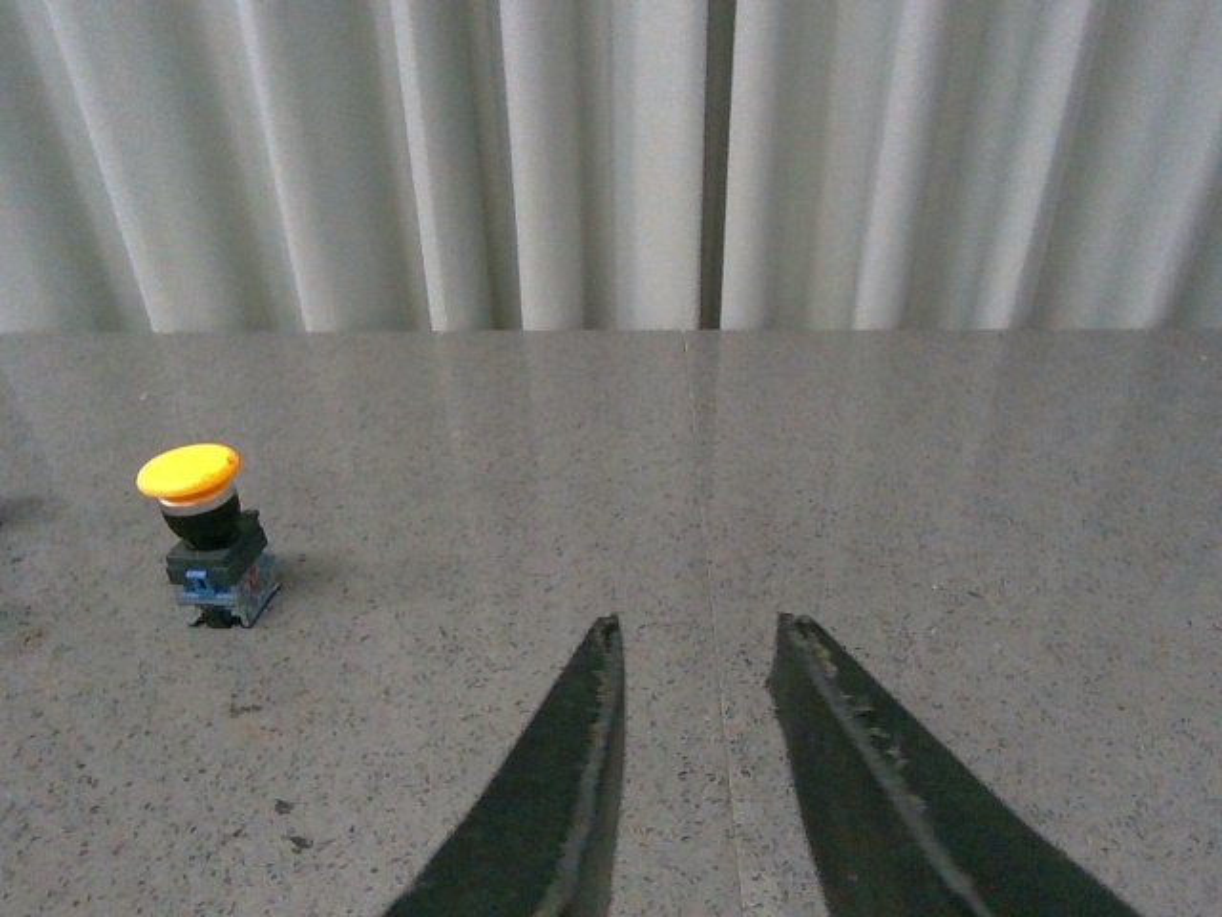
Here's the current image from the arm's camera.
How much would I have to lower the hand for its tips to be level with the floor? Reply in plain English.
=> The drop is 6.4 inches.
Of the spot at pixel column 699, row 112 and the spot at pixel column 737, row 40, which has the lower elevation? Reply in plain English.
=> The spot at pixel column 699, row 112 is lower.
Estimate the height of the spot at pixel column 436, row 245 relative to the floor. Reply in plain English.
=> It's 2.7 inches up.
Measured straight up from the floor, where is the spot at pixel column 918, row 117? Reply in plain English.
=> Its height is 6.6 inches.
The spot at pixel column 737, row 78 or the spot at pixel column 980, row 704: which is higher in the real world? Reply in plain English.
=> The spot at pixel column 737, row 78 is higher.
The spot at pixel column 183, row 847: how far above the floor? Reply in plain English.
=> It's 0.0 inches up.
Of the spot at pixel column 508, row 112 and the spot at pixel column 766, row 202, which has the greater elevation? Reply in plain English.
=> The spot at pixel column 508, row 112 is higher.
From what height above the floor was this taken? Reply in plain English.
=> It's 9.2 inches up.
